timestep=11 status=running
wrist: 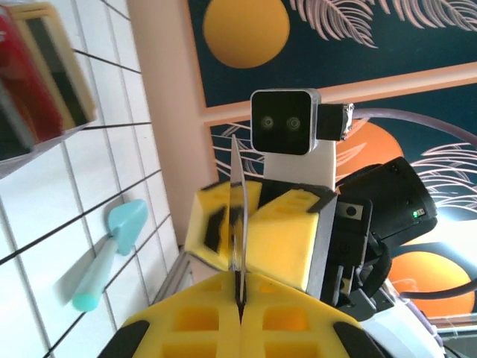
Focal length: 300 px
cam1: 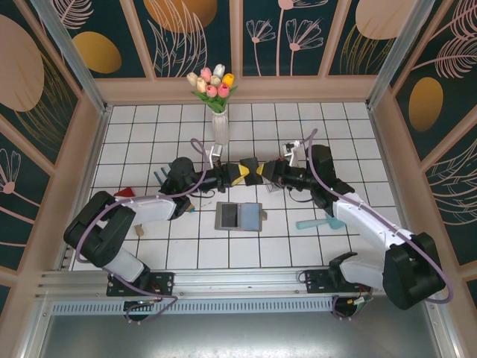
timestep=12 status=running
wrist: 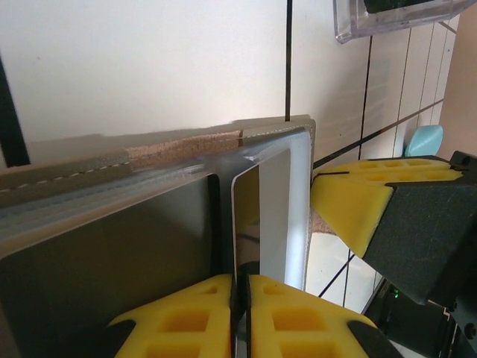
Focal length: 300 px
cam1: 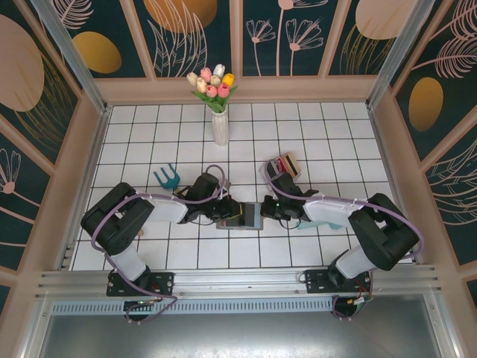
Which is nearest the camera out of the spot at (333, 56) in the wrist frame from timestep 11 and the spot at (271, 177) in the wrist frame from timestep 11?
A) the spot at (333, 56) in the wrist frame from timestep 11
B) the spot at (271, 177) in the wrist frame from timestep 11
B
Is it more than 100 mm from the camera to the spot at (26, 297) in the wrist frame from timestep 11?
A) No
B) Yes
B
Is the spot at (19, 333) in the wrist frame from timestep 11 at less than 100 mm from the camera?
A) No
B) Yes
A
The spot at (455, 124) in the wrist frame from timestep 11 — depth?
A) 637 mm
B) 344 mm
A
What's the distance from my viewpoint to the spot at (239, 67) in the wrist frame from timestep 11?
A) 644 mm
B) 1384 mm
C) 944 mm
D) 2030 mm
A
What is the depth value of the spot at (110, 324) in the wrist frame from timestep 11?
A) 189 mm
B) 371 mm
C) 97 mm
B
